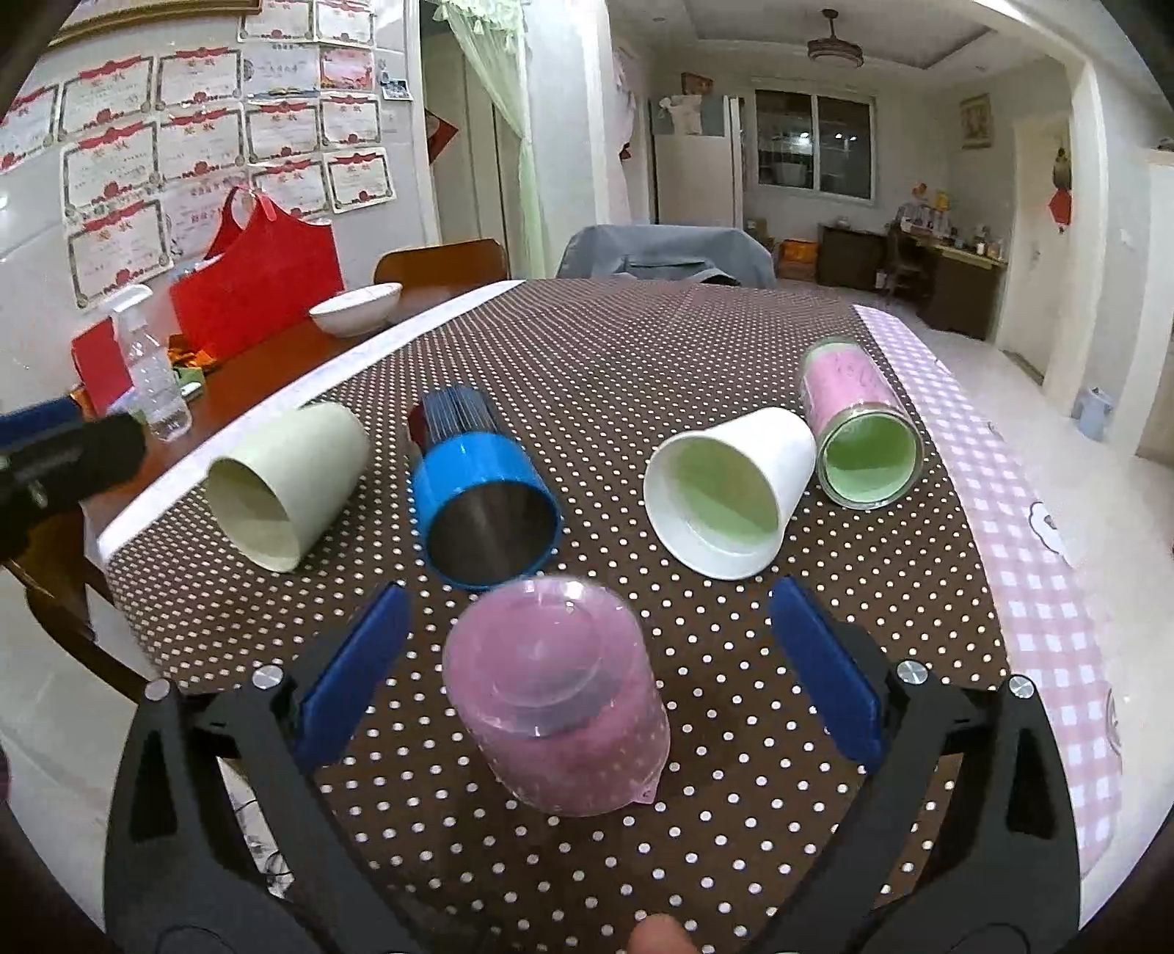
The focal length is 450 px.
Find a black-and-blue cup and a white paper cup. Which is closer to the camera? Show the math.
Black-and-blue cup: pixel (486, 514), depth ≈ 20.3 cm
White paper cup: pixel (723, 488), depth ≈ 22.8 cm
Depths: 20.3 < 22.8
Answer: black-and-blue cup
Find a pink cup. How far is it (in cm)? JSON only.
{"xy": [548, 674], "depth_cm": 10.1}
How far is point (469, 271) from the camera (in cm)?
103.5
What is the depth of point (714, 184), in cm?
314.5
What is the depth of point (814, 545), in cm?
22.2
